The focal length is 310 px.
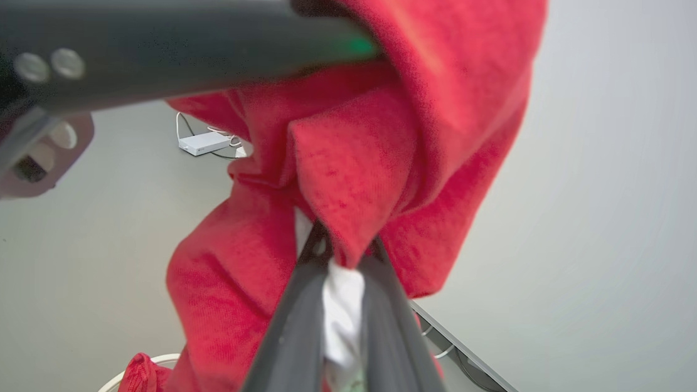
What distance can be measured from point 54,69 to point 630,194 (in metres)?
0.638

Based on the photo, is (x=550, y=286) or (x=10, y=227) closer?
(x=550, y=286)

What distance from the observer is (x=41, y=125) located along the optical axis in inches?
2.68

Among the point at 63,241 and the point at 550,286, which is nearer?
the point at 550,286

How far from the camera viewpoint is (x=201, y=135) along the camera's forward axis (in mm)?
1230

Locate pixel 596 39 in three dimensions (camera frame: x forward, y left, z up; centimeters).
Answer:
(44.9, -37.4, 23.6)

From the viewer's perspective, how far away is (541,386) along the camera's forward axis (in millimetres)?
600

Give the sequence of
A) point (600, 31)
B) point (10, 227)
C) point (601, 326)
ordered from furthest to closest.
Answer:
point (10, 227) > point (601, 326) > point (600, 31)

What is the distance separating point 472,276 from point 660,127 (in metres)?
0.397

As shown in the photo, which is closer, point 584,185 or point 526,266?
point 584,185

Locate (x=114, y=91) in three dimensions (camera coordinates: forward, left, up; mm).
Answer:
(66, 52, 23)

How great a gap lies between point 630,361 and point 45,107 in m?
0.766

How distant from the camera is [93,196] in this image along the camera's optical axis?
0.810m

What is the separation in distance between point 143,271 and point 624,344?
96.2 cm

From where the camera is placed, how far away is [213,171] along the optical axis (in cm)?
109.6

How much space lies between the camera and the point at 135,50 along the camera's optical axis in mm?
62

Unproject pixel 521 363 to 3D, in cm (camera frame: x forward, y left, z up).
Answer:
(61.6, -35.8, -34.7)

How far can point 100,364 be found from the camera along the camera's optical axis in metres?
0.505

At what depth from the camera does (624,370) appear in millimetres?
506

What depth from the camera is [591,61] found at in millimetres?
458

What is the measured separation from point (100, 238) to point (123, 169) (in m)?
0.315

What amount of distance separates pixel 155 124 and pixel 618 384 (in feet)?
5.170

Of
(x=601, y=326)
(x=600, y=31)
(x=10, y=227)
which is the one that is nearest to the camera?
(x=600, y=31)
